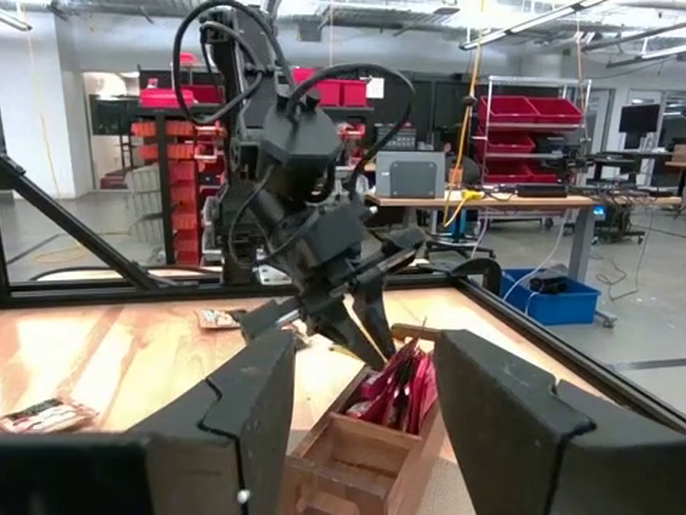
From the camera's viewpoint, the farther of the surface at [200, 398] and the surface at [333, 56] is the surface at [333, 56].
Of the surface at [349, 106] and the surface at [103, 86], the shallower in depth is the surface at [349, 106].
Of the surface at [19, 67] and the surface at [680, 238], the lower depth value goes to the surface at [19, 67].
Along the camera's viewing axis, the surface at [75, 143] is 4.2 m out.
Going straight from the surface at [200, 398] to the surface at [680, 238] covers 6.3 m.
